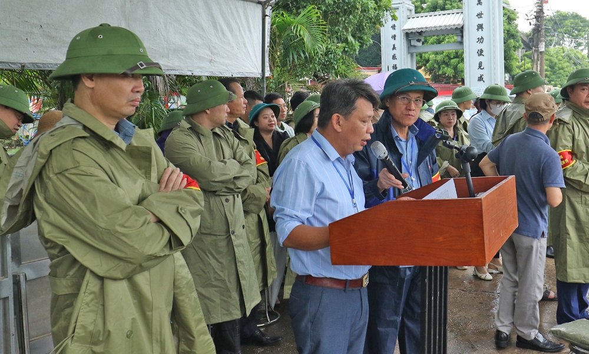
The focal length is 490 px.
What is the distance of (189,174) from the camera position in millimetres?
3301

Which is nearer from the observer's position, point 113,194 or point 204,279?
point 113,194

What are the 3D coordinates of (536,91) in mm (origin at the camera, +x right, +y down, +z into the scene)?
(2621, -929, 5332)

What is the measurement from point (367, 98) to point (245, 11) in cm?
264

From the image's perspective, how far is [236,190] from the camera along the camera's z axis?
3.45 metres

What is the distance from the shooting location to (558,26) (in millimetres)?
57469

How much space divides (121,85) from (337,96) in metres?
0.94

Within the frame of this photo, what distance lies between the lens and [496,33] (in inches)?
674

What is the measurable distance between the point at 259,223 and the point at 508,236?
2.33 metres

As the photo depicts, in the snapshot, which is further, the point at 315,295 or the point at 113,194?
the point at 315,295

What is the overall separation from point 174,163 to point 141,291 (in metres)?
1.47

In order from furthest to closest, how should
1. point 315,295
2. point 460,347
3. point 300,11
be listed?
point 300,11 → point 460,347 → point 315,295

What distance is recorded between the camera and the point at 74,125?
1943 mm

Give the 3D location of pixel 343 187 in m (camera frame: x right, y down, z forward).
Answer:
(0.23, 0.05, 2.29)

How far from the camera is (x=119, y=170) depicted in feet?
6.59

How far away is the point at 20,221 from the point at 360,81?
63.6 inches

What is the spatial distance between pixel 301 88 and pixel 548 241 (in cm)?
497

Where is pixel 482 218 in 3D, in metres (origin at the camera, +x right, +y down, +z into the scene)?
(0.63, 0.14, 1.65)

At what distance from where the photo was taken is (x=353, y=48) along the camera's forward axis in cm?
1082

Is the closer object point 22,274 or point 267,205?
point 22,274

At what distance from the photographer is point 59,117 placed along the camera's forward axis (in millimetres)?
3902

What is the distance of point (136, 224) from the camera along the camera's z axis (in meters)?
1.87

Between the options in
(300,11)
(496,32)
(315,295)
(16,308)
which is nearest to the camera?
(315,295)
